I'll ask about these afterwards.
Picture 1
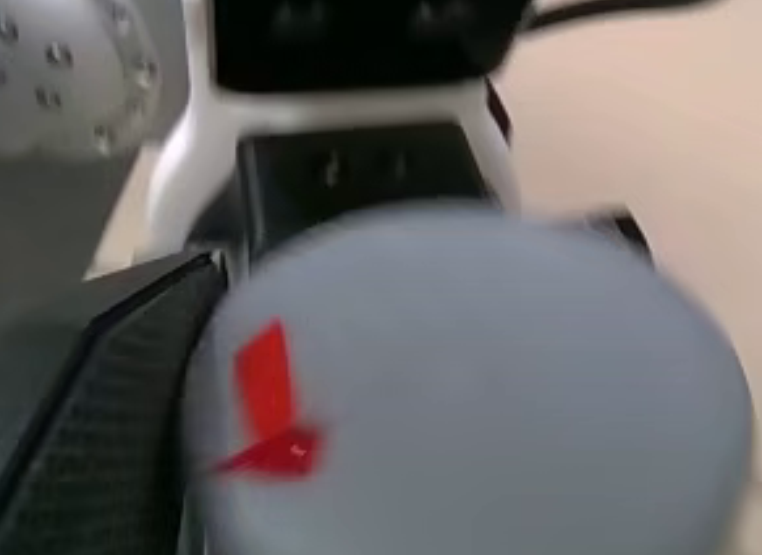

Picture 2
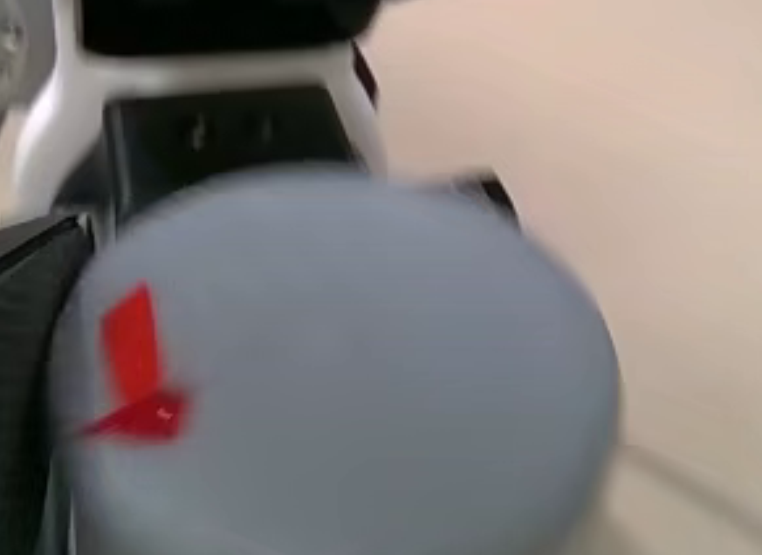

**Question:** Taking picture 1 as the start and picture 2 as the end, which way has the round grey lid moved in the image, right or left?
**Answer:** left

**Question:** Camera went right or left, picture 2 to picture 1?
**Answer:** left

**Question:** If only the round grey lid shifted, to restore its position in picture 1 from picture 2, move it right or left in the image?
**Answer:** right

